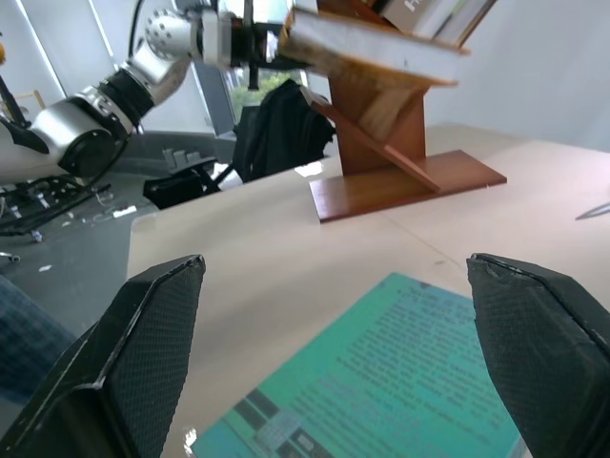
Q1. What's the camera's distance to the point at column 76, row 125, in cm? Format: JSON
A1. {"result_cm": 38.9}

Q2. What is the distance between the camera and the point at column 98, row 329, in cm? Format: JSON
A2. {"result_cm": 6.4}

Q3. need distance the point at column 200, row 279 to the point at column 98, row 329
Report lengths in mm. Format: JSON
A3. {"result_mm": 38}

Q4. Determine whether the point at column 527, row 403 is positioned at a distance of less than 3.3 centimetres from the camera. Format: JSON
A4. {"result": false}

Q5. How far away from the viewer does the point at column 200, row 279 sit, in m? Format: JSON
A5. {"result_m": 0.101}

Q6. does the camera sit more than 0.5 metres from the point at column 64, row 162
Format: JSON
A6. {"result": false}

